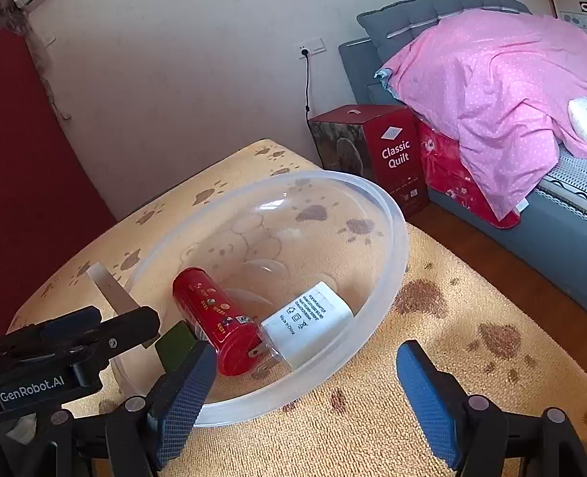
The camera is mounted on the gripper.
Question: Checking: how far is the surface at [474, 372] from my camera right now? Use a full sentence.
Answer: The surface at [474, 372] has a depth from the camera of 4.2 inches.

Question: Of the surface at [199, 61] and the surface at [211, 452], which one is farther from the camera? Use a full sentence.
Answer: When the surface at [211, 452] and the surface at [199, 61] are compared by camera distance, the farther is the surface at [199, 61].

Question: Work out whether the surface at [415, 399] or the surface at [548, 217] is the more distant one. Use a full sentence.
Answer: As for the surface at [415, 399] and the surface at [548, 217], the farther away is the surface at [548, 217].

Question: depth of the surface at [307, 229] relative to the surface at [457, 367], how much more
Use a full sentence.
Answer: The camera's distance to the surface at [307, 229] is greater than its distance to the surface at [457, 367] by 5.4 inches.

